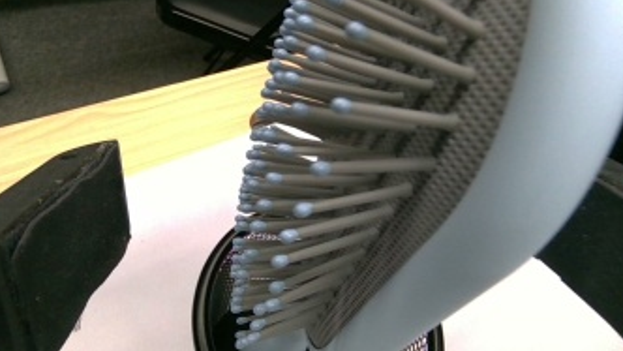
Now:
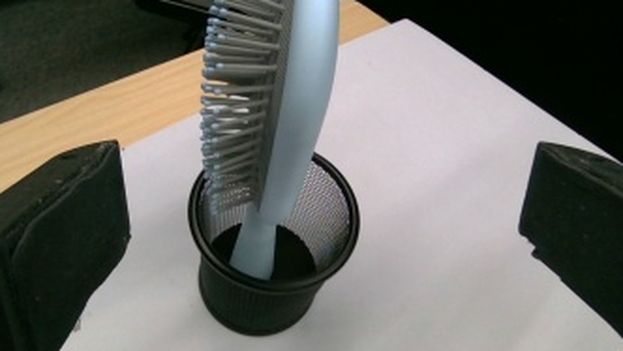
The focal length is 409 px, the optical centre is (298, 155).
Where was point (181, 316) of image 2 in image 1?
out of view
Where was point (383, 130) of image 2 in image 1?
hidden
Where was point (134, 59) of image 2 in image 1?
[151, 74]
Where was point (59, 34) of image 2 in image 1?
[79, 42]
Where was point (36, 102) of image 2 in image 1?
[44, 107]
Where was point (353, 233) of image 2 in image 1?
out of view
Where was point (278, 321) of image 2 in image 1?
out of view
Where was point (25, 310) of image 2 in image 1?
on the gripper
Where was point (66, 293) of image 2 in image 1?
on the gripper
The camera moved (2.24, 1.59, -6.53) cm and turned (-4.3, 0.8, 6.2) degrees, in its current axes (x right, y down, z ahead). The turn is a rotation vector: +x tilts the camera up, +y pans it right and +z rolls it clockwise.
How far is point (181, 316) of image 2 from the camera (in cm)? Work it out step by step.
In image 1: out of view, so can't triangulate
Estimated depth ≈ 26.6 cm
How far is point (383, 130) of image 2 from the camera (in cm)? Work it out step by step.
In image 1: hidden, so can't triangulate
Estimated depth ≈ 40.1 cm
